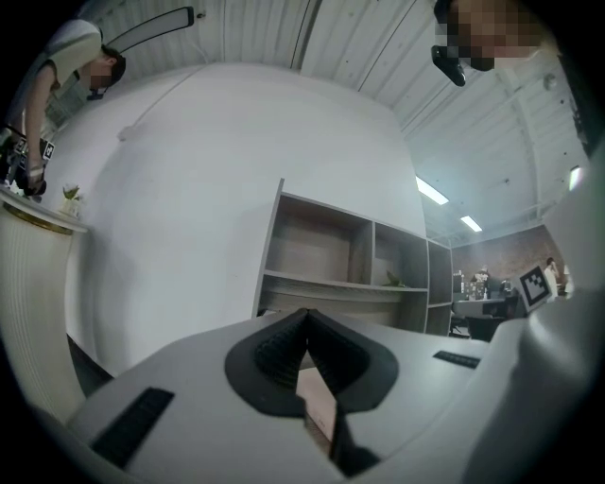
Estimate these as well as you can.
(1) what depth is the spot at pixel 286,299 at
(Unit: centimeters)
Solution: 43.9 cm
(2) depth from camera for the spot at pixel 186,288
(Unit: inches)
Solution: 14.7 in
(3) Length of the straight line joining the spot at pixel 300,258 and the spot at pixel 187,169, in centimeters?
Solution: 58.0 cm
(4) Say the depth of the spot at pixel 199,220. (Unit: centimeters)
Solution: 43.0 cm
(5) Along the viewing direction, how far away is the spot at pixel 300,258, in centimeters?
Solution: 48.3 cm
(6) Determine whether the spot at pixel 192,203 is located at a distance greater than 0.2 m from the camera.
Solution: Yep
